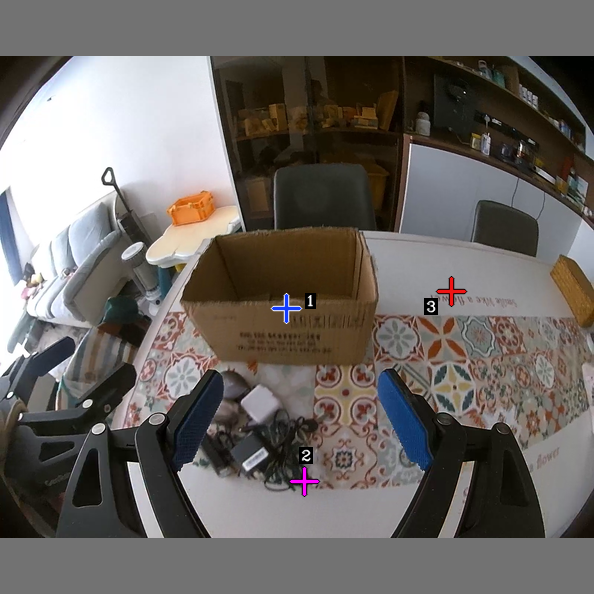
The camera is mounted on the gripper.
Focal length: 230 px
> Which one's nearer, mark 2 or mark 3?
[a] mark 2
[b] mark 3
[a] mark 2
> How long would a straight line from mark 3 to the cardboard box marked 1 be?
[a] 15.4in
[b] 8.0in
[a] 15.4in
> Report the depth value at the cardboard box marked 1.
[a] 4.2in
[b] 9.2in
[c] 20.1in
[b] 9.2in
